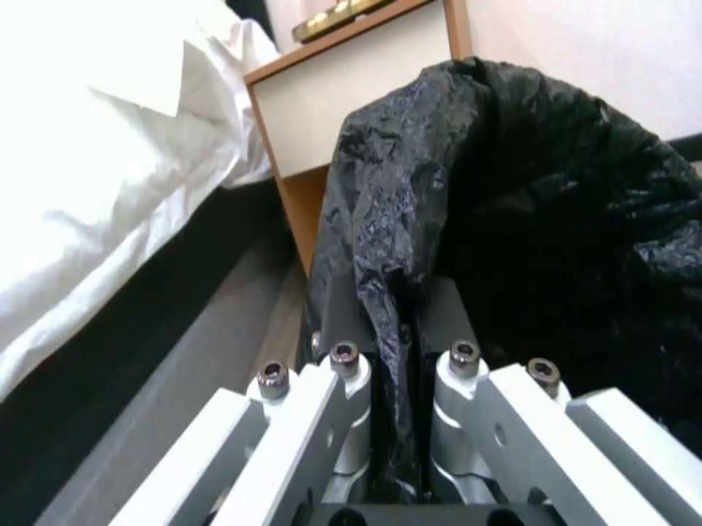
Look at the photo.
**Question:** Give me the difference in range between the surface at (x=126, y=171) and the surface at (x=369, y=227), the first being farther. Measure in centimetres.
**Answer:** about 34.5 centimetres

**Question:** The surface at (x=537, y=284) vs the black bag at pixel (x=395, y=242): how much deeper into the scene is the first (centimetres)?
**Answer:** about 10.5 centimetres

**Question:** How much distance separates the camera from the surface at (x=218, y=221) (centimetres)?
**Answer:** about 70.3 centimetres

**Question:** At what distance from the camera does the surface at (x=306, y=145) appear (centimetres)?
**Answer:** about 68.9 centimetres

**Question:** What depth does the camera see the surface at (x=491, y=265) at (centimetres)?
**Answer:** about 20.6 centimetres

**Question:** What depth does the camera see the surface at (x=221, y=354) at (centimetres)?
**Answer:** about 69.2 centimetres

